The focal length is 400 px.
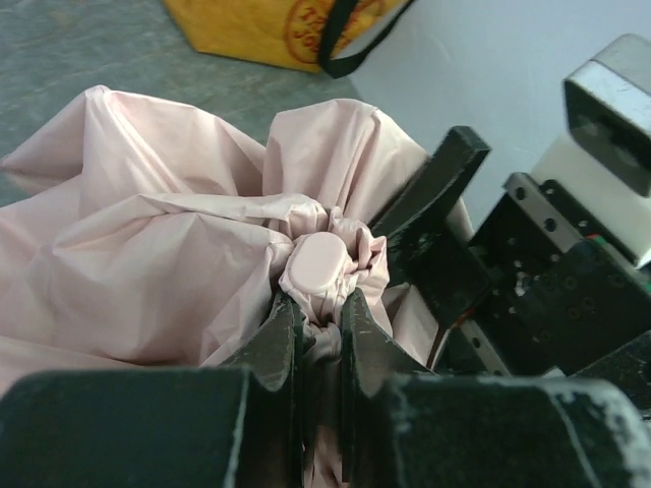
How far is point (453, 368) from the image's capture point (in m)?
0.228

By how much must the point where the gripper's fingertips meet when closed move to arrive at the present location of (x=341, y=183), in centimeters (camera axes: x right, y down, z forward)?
(0.6, -4.7, 2.5)

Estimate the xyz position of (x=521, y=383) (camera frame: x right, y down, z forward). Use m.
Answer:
(0.016, 0.012, 0.034)

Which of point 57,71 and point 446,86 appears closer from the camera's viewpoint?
point 57,71

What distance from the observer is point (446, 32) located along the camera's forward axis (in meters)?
0.686

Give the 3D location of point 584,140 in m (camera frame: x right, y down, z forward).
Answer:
(0.100, -0.041, 0.156)

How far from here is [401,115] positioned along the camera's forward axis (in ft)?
2.586

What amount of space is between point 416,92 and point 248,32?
0.338 m

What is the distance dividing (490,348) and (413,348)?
40 mm

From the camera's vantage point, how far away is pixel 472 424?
0.031 metres

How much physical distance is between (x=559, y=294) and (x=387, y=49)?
0.710m

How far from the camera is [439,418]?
0.105 feet

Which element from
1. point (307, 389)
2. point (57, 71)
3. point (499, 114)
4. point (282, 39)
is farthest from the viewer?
point (499, 114)

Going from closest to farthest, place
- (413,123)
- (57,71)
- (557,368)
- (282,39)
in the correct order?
1. (557,368)
2. (57,71)
3. (282,39)
4. (413,123)

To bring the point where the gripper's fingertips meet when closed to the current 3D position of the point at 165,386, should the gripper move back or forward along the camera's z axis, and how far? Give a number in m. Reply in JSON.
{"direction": "back", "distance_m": 0.115}

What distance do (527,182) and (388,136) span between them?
0.216 feet

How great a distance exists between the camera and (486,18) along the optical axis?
64.3 centimetres

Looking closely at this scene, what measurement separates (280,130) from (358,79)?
2.236 ft

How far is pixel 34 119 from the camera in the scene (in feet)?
1.305

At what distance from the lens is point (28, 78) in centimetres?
40.9

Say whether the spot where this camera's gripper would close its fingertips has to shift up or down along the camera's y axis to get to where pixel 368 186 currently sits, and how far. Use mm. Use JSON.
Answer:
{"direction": "up", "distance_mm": 47}

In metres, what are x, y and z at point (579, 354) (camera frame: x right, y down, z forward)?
(0.100, 0.044, 0.160)

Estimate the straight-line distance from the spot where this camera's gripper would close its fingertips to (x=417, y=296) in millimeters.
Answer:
101

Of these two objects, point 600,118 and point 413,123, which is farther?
point 413,123

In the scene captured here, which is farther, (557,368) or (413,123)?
(413,123)

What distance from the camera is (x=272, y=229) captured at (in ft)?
0.471

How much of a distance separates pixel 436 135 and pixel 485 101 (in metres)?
0.107
